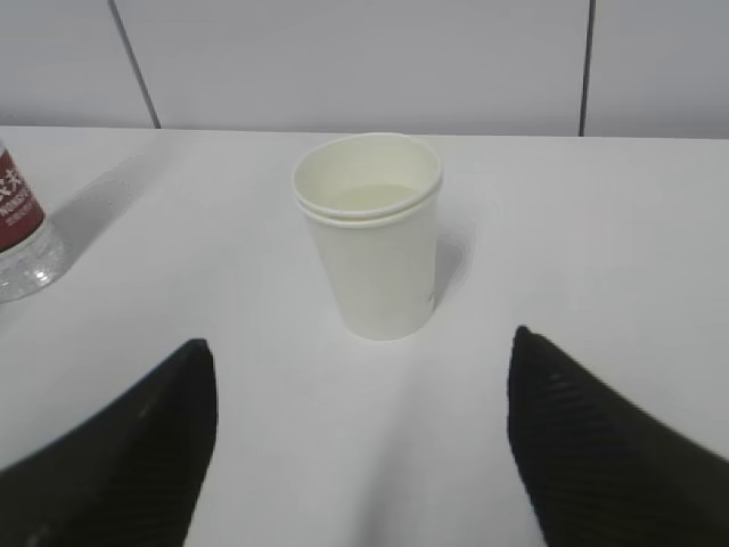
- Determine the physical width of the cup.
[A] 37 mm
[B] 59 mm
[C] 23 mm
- B
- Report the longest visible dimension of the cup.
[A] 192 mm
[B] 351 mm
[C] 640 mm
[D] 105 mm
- D
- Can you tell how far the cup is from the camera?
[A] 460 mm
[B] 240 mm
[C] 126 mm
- B
